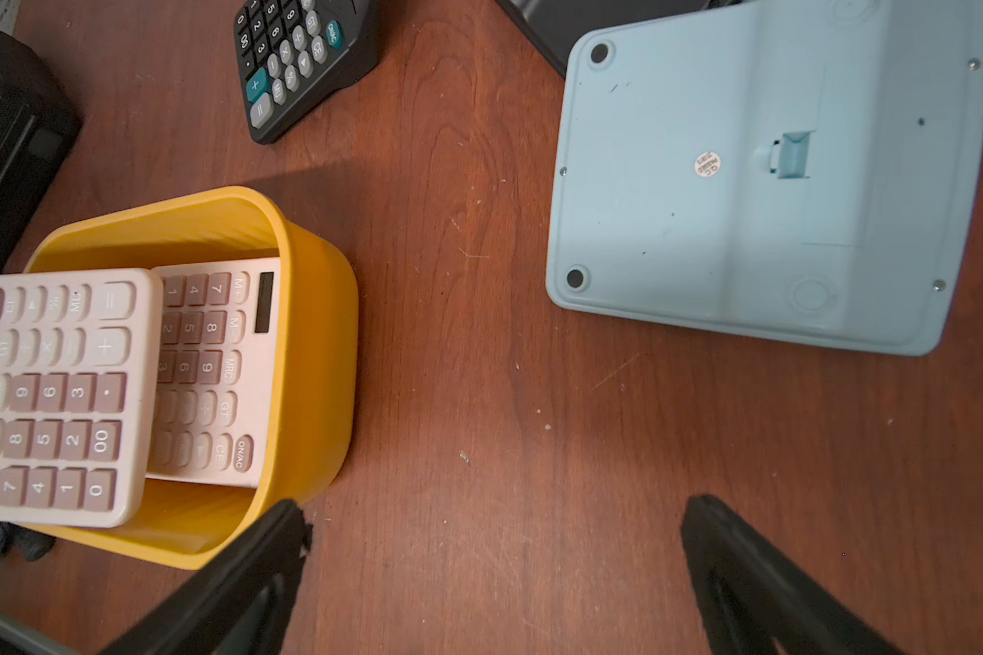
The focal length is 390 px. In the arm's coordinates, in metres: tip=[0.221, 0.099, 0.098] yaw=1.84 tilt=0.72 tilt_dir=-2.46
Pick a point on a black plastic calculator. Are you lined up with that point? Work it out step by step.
Black plastic calculator: pixel (308, 16)
Going straight down, the gripper lands at: (568, 453)
Gap right in the image ≈ -0.158 m
Gap up in the image ≈ 0.247 m
Image right, in the arm's axes = (cos(yaw), sin(yaw)) = (cos(1.84), sin(1.84)) = (-0.266, 0.964)
Image up, in the arm's axes = (-sin(yaw), cos(yaw)) = (-0.964, -0.266)
Move = gap right × image right + gap up × image up = -0.158 × (-0.266, 0.964) + 0.247 × (-0.964, -0.266) = (-0.196, -0.218) m
New position = tip + move = (0.221, 0.099) + (-0.196, -0.218) = (0.025, -0.119) m
Distance to move = √((-0.196)² + (-0.218)²) = 0.293 m
Lined up (within 0.02 m)? 0.293 ≥ 0.02, so no
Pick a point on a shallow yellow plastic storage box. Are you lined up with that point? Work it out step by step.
Shallow yellow plastic storage box: pixel (221, 224)
Going straight down, the gripper lands at: (568, 453)
Gap right in the image ≈ -0.178 m
Gap up in the image ≈ 0.108 m
Image right, in the arm's axes = (cos(yaw), sin(yaw)) = (cos(1.84), sin(1.84)) = (-0.266, 0.964)
Image up, in the arm's axes = (-sin(yaw), cos(yaw)) = (-0.964, -0.266)
Move = gap right × image right + gap up × image up = -0.178 × (-0.266, 0.964) + 0.108 × (-0.964, -0.266) = (-0.057, -0.200) m
New position = tip + move = (0.221, 0.099) + (-0.057, -0.200) = (0.164, -0.101) m
Distance to move = √((-0.057)² + (-0.200)²) = 0.208 m
Lined up (within 0.02 m)? 0.208 ≥ 0.02, so no
